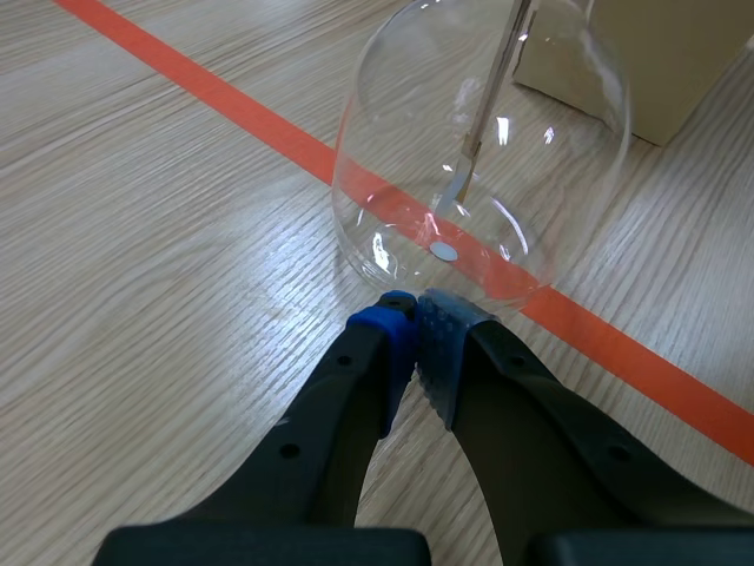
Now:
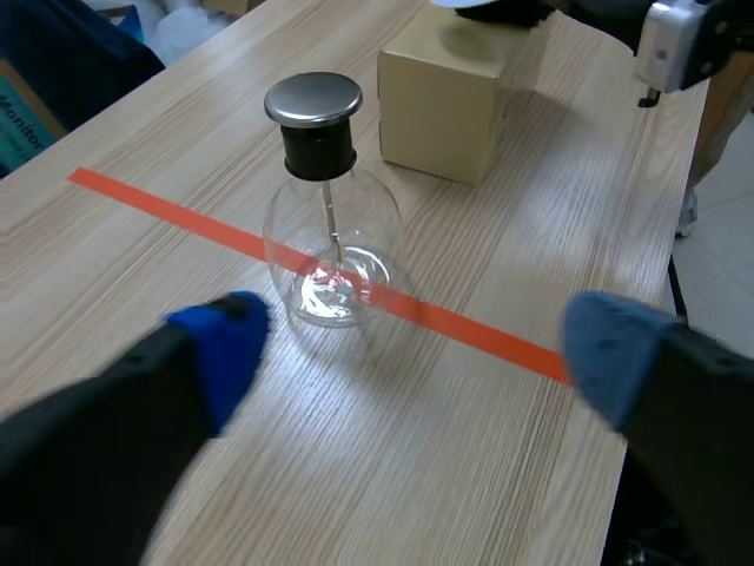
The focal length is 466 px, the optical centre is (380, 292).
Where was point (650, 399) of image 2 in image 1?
on the gripper
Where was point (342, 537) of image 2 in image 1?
out of view
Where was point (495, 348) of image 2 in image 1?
[713, 425]
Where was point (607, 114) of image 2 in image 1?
out of view
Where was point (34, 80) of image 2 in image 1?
out of view
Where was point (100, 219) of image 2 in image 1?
[59, 49]
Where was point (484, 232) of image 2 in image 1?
[677, 216]
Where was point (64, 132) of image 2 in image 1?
out of view
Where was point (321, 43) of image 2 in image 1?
out of view
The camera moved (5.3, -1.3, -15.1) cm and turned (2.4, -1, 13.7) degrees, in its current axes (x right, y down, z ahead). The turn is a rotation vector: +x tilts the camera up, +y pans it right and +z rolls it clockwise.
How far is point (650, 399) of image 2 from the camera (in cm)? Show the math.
Same point in image 1: it moves with the camera, so can't triangulate
Estimated depth ~ 9.0 cm
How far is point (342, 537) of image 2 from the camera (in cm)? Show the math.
Same point in image 1: out of view, so can't triangulate
Estimated depth ~ 24.9 cm
